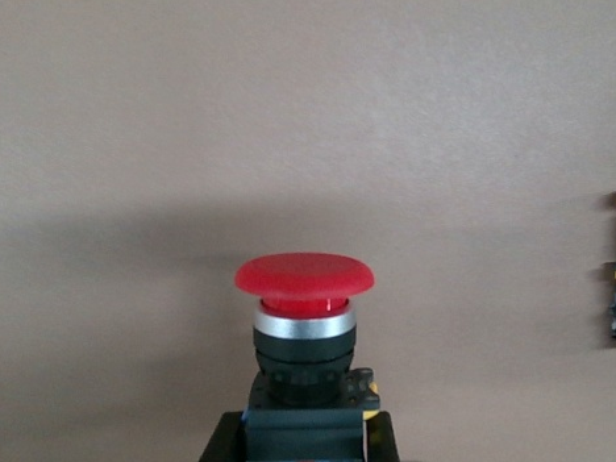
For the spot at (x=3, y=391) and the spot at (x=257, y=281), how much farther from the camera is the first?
About 13 centimetres

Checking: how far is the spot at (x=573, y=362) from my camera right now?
About 25 centimetres

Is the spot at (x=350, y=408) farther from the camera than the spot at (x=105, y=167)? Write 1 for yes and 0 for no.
0

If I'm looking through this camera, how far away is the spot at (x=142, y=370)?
About 26 centimetres

